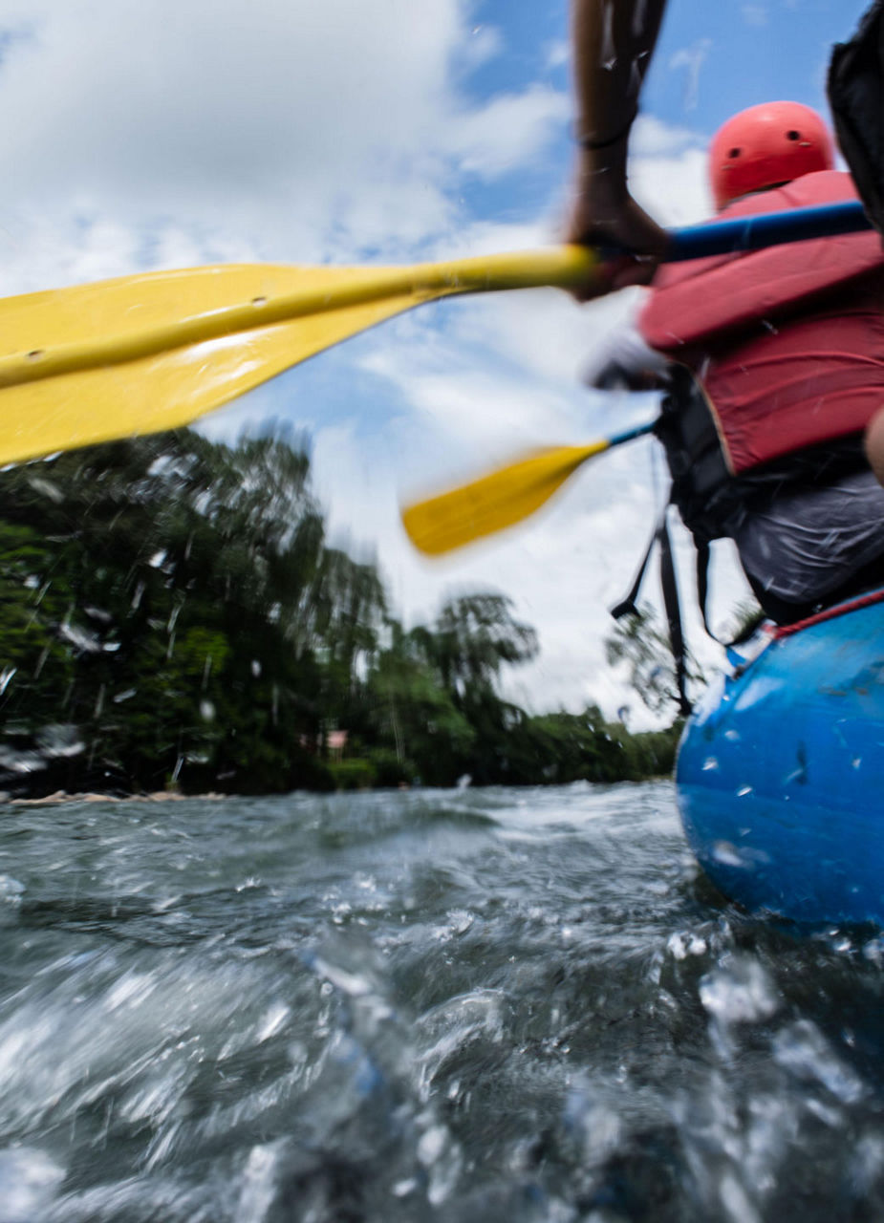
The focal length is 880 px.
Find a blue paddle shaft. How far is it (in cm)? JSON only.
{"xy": [766, 231], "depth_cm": 129.1}
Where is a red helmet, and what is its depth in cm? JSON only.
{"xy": [766, 149], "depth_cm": 144.2}
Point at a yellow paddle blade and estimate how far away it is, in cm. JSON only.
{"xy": [493, 499], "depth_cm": 190.3}
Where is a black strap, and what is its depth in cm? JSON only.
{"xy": [668, 602], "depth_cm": 165.9}
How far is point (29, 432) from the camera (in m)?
1.501
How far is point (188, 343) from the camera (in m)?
1.578
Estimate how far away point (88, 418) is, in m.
1.522
